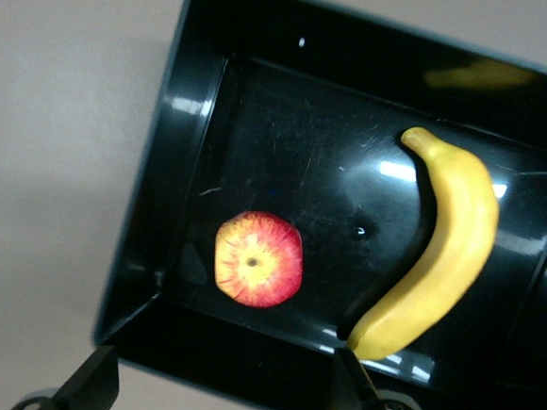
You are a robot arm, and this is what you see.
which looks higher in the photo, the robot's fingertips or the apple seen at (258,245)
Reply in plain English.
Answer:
The apple seen at (258,245) is higher in the photo.
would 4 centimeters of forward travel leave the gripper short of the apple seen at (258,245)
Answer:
yes
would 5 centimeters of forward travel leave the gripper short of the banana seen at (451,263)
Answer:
yes
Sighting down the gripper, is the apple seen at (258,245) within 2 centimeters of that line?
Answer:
no
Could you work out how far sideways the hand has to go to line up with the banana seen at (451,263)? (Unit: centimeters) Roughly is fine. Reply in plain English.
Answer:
Centering the tool tip on the banana seen at (451,263) calls for a sideways translation of 16 centimeters right.
